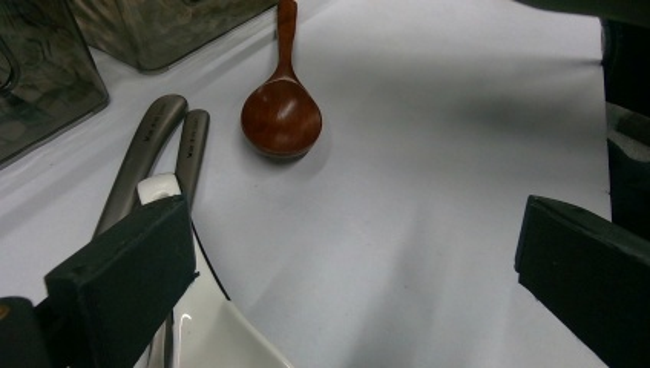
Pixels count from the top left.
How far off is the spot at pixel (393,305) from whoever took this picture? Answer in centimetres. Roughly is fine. 13 centimetres
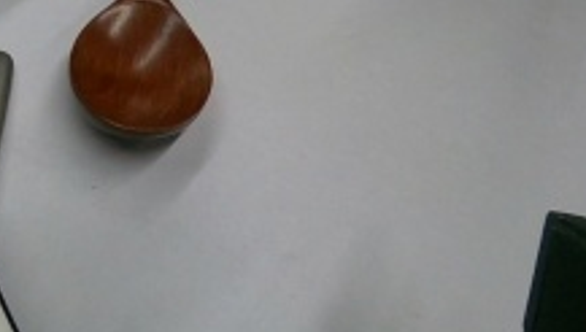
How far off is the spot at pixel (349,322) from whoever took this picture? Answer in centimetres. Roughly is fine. 15 centimetres
